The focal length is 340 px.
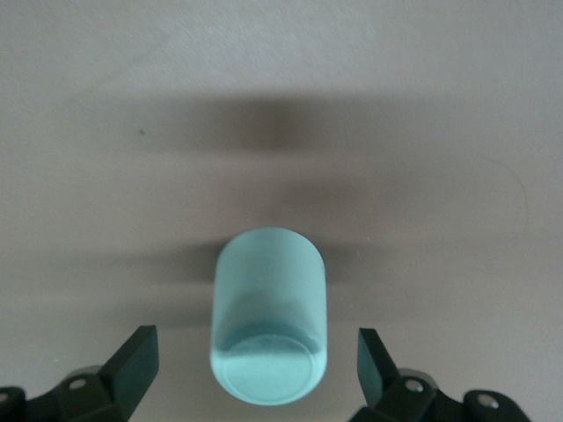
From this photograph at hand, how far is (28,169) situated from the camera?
0.666 feet

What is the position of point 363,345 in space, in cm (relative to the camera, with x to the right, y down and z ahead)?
(3.2, 5.3, 13.5)

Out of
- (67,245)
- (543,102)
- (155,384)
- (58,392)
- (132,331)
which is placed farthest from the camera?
(155,384)

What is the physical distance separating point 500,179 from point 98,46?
248 mm

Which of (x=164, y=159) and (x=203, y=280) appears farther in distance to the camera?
(x=203, y=280)

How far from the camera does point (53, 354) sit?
25.8 cm

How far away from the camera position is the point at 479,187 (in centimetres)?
21.7

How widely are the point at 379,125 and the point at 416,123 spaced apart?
22mm

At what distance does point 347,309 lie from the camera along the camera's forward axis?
251 millimetres

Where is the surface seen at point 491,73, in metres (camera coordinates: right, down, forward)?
(0.117, -0.078, 0.190)

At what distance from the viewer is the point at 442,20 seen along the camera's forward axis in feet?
0.588

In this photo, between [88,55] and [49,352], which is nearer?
[88,55]

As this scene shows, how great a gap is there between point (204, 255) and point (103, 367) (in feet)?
0.384

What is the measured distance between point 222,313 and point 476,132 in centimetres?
18.0

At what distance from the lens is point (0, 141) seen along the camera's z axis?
0.196 m

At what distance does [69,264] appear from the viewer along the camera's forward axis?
22.9cm

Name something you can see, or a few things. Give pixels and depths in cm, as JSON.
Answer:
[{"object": "green cup", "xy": [270, 324], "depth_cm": 15.5}]

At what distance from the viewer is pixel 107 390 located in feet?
0.365
